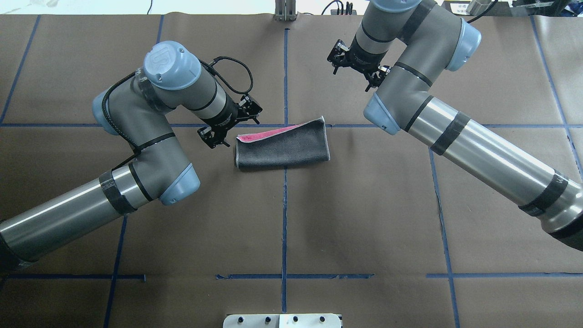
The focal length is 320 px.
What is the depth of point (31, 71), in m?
0.95
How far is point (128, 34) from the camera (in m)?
1.01
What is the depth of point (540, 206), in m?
0.48
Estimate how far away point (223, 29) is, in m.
1.02
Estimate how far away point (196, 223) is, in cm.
79.7
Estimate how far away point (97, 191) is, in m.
0.51
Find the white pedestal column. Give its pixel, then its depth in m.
(280, 320), 0.686 m
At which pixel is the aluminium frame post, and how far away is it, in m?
(285, 10), 0.992 m
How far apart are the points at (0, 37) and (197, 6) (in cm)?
61.9
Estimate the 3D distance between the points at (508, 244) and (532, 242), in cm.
6.1
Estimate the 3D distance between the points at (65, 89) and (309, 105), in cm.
71.7
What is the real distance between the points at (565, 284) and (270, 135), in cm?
80.4
